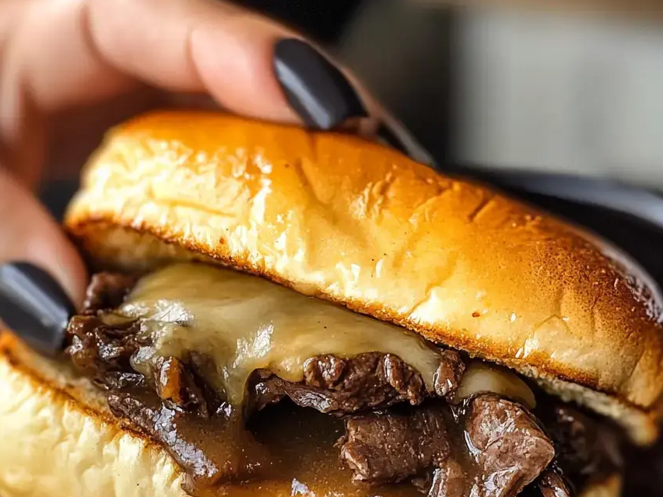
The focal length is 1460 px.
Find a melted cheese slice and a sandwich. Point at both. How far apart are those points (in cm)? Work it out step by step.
Melted cheese slice: at (272, 330), depth ~ 26.1 cm
Sandwich: at (332, 379), depth ~ 25.3 cm
Difference across the image ~ 1.4 cm
Depth difference = 26.1 - 25.3 = 0.8 cm
Total distance = sqrt(difference across the image**2 + depth difference**2) = sqrt(1.4**2 + 0.8**2) = 1.6 cm
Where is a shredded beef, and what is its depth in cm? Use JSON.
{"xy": [382, 449], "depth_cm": 25.8}
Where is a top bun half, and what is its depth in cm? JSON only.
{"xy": [387, 250], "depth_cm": 25.6}
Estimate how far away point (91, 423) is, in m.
0.274
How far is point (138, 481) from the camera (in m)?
0.271
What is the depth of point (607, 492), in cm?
27.9
